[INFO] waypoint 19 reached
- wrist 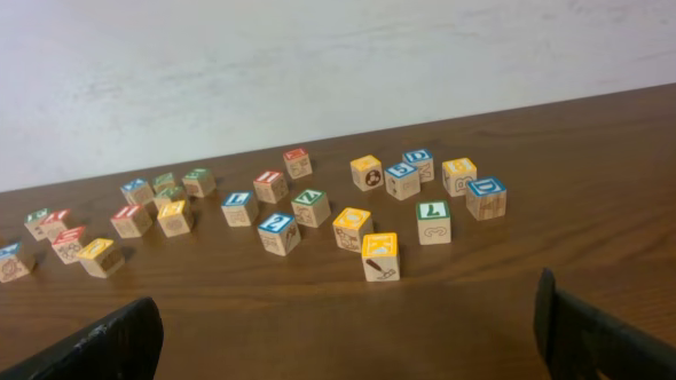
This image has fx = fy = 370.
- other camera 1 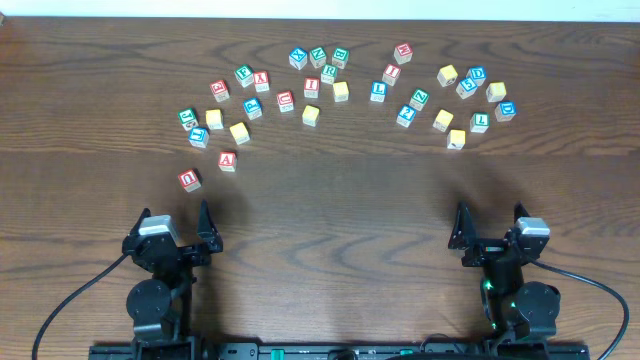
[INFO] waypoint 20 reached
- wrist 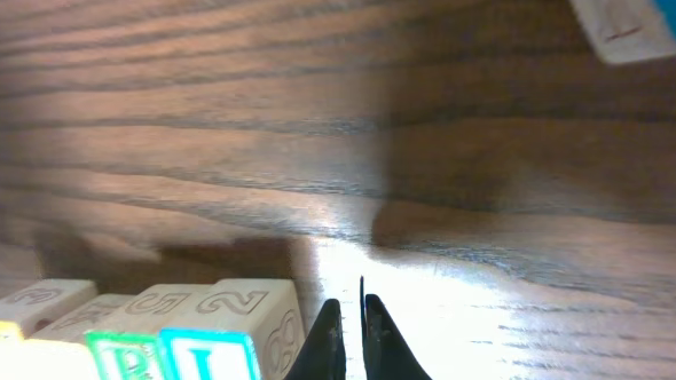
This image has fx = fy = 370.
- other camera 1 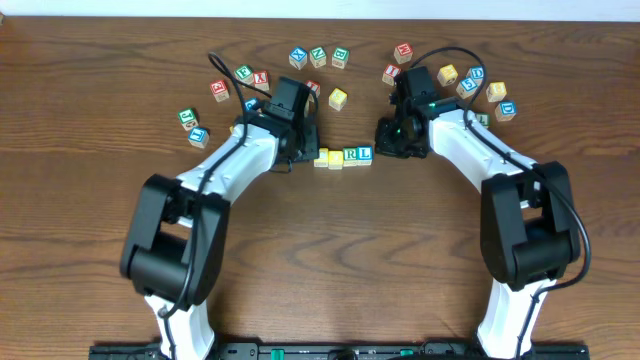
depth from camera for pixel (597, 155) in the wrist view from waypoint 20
about 89 millimetres
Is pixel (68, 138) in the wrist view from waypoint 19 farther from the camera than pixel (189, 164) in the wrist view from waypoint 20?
yes
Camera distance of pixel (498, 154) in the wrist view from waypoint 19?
about 483 millimetres
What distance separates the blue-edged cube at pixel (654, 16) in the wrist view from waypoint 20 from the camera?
about 58 millimetres
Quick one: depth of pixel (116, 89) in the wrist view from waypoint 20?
about 126 millimetres
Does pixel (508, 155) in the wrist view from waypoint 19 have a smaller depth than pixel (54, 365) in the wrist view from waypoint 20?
no
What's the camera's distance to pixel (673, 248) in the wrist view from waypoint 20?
about 89 millimetres
